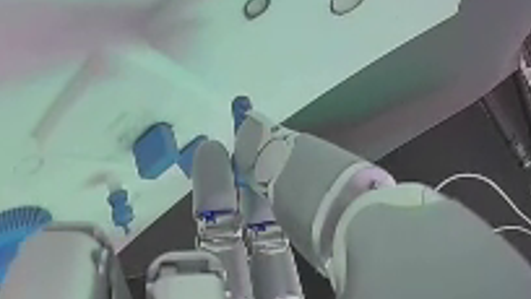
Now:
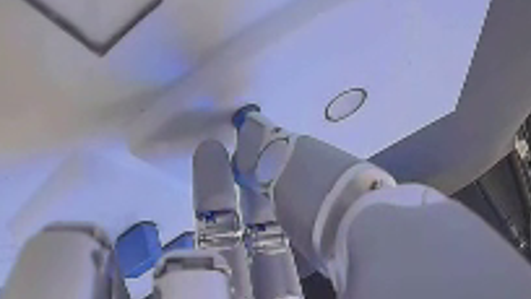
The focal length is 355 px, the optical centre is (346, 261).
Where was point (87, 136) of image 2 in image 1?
[110, 29]
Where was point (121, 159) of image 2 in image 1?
[141, 54]
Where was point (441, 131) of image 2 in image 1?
[443, 39]
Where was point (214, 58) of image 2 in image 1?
out of view
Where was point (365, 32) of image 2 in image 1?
out of view
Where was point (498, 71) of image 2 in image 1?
out of view
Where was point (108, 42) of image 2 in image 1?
out of view
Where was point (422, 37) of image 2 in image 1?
out of view
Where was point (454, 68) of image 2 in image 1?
out of view
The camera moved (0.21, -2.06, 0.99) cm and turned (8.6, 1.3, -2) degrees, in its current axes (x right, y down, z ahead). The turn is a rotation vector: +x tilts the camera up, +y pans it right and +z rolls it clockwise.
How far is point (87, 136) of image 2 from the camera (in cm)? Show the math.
Same point in image 1: (110, 29)
Lens distortion: too large to triangulate
Depth ≈ 9.8 cm
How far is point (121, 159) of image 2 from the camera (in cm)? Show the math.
Same point in image 1: (141, 54)
Lens distortion: too large to triangulate
Depth ≈ 11.7 cm
